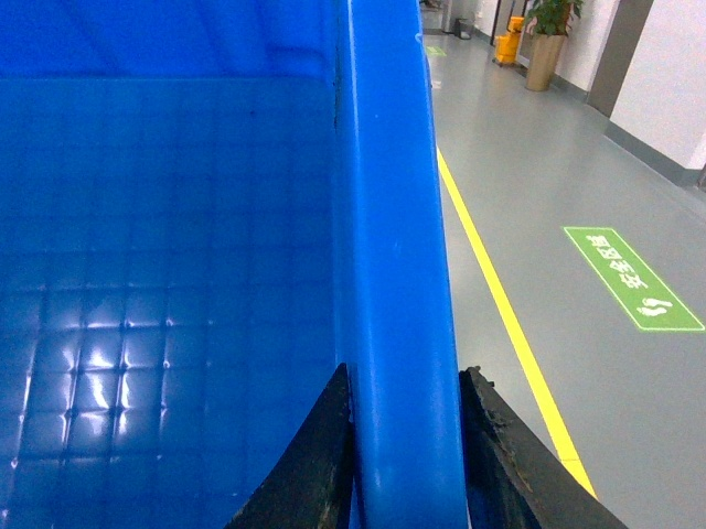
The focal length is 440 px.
Input: Does the spot at [287, 66] or the green floor sign at [631, 279] sit farther from the camera?
[A] the spot at [287, 66]
[B] the green floor sign at [631, 279]
Output: [B]
Input: What is the direct line distance between the green floor sign at [631, 279] and the spot at [9, 223]?
[A] 57.8 inches
[B] 85.7 inches
Output: [B]
Input: Along the camera's depth axis, how much farther is the spot at [608, 248] than the spot at [189, 433]?
[A] 74.9 inches
[B] 45.2 inches
[C] 27.3 inches
[D] 124.2 inches
Output: [A]
Input: How far does the spot at [205, 487] lie from the point of view of this shot?
[A] 1.8 inches
[B] 3.8 inches
[C] 8.1 inches
[D] 17.3 inches
Output: [C]
Input: Say the depth of the spot at [500, 326].
[A] 66.9 inches
[B] 129.8 inches
Output: [A]
Input: The spot at [608, 248] is how far from the spot at [205, 487]?
[A] 42.5 inches
[B] 90.3 inches
Output: [B]
Input: I want to know how far the spot at [241, 388] is from the camera.
[A] 8.6 inches
[B] 31.4 inches
[C] 16.4 inches
Output: [A]
